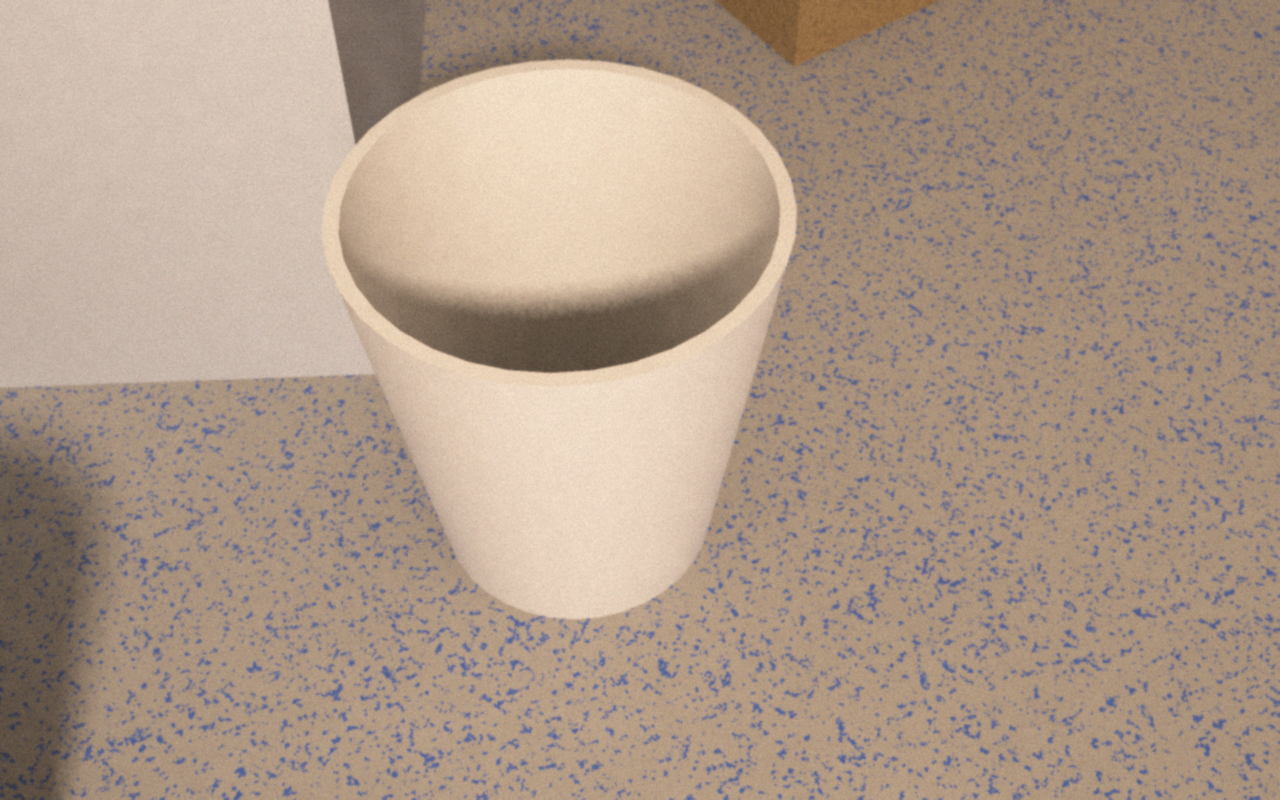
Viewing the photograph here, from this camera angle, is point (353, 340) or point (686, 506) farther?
point (353, 340)

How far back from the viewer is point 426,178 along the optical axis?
31.2 centimetres

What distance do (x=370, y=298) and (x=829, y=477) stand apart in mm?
120

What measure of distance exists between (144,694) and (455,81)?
0.14 meters

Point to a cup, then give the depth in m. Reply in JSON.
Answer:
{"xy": [560, 278], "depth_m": 0.344}

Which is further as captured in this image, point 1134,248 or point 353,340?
point 1134,248

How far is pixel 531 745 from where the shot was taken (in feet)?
1.04

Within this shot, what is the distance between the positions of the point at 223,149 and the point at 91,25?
3.7 centimetres

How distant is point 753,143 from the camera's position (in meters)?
0.29

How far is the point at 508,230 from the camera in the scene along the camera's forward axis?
33.2 centimetres

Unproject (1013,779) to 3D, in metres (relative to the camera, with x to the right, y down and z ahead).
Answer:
(0.075, 0.076, 0.310)

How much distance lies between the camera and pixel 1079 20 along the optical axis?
1.544 ft

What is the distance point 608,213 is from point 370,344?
77mm

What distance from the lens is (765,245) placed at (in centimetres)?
29.4

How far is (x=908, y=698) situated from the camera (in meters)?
0.32

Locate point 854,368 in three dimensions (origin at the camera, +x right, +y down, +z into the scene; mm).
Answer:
(53, -8, 381)

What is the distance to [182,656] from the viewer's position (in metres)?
0.33

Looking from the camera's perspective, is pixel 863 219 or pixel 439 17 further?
pixel 439 17
